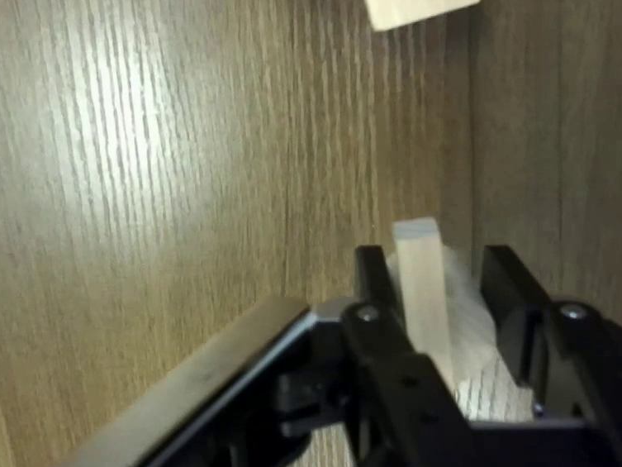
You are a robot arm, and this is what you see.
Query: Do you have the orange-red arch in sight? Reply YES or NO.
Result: NO
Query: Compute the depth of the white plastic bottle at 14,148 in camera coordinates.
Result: not in frame
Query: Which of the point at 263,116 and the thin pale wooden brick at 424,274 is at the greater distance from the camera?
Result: the point at 263,116
